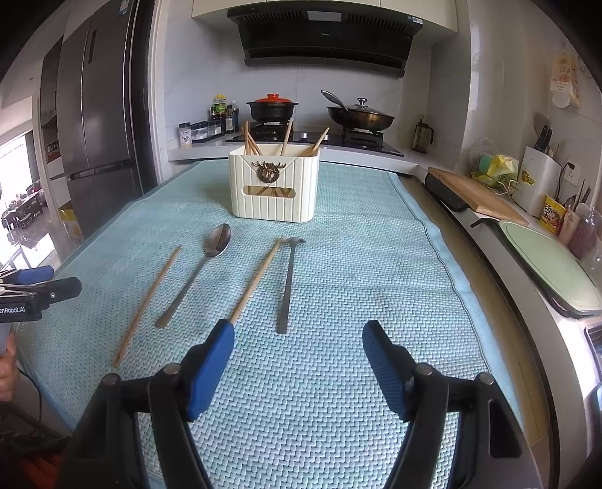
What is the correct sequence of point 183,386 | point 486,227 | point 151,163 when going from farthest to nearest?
point 151,163
point 486,227
point 183,386

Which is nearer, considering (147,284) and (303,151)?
(147,284)

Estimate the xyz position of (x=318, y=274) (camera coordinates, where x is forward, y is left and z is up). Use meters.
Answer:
(0.320, -0.029, -0.019)

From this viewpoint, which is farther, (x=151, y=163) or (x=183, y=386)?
(x=151, y=163)

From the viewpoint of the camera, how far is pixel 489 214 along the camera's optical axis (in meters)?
0.384

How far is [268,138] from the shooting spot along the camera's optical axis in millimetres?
921

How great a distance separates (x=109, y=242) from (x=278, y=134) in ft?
2.882

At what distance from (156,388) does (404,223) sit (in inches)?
19.02

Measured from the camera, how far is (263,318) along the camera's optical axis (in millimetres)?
255

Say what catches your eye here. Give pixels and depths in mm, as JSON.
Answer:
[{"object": "flat chopsticks", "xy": [257, 278], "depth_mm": 296}, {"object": "cream ribbed utensil box", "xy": [275, 186], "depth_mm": 392}]

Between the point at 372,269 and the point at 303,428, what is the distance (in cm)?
24.3

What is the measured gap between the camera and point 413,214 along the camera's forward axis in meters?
0.501

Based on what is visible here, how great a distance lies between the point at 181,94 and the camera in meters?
0.781

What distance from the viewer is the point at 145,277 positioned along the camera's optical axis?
295 millimetres

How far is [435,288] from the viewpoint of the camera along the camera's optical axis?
0.300 metres

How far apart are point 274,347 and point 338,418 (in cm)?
9.7

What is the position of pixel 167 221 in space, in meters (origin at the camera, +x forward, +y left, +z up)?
(0.429, 0.273, 0.082)

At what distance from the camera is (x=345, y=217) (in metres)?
0.451
